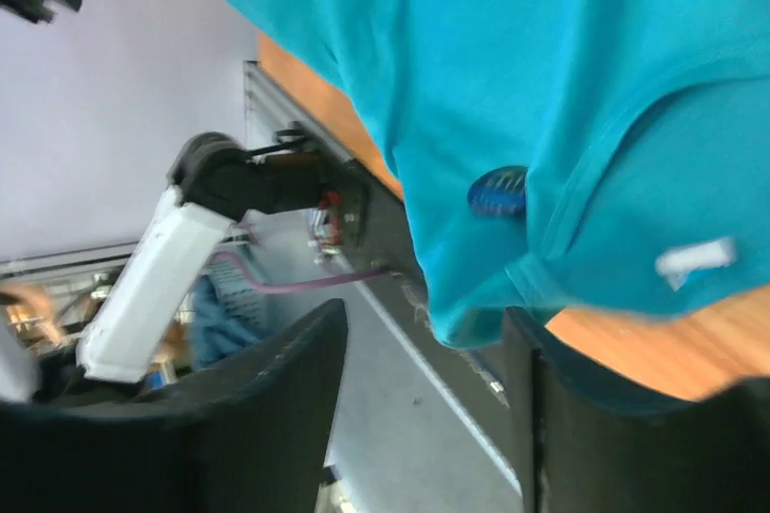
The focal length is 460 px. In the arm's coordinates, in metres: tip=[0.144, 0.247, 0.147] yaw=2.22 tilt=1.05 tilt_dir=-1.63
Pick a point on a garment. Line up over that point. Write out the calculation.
Garment: pixel (693, 117)
Where the gripper would land: (635, 248)
Error right in the image ≈ 0.015 m
Error up in the image ≈ 0.060 m
Image right, in the arm's axes = (cos(yaw), sin(yaw)) = (cos(2.22), sin(2.22)) = (-0.605, 0.797)
Image up, in the arm's axes = (-sin(yaw), cos(yaw)) = (-0.797, -0.605)
Move = error right · image right + error up · image up = 0.015 · (-0.605, 0.797) + 0.060 · (-0.797, -0.605) = (-0.057, -0.024) m
New position = tip + move = (0.144, 0.247) + (-0.057, -0.024) = (0.087, 0.223) m
Length of the move = √((-0.057)² + (-0.024)²) = 0.062 m
Lined up to begin with (within 0.02 m)? 0.062 ≥ 0.02, so no
